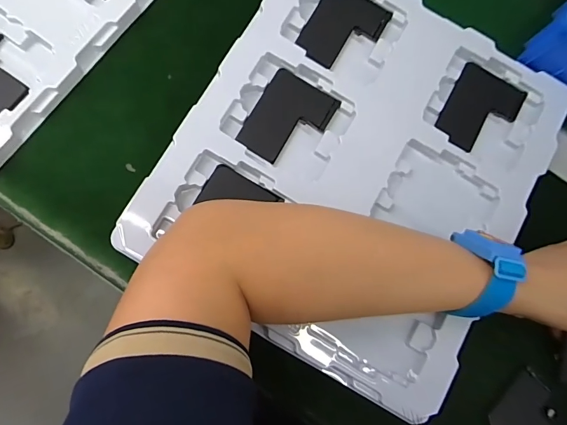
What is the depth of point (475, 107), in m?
0.33
